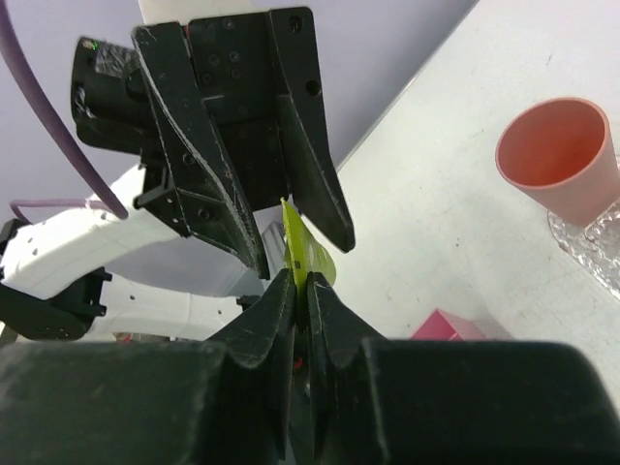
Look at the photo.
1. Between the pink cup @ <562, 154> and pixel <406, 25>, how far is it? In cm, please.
39.9
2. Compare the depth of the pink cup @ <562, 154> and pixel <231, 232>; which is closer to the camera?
pixel <231, 232>
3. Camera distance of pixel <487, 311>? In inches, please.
17.6
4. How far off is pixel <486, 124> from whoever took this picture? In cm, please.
53.2
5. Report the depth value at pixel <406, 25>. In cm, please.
66.0
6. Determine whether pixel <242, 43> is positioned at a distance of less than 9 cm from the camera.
nope
